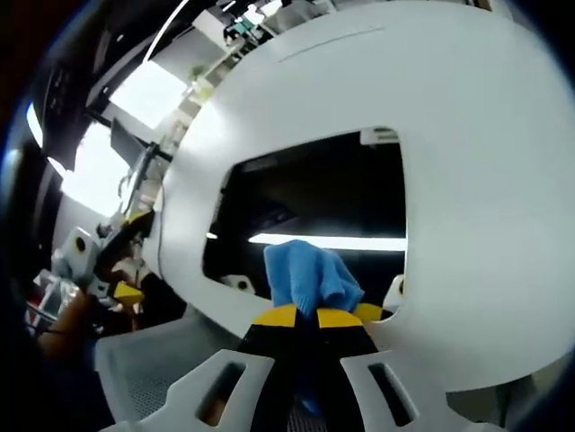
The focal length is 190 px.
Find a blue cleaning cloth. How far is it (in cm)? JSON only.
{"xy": [308, 276], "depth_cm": 10.7}
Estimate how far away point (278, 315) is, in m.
0.09
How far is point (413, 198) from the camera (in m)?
0.12
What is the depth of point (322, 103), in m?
0.21
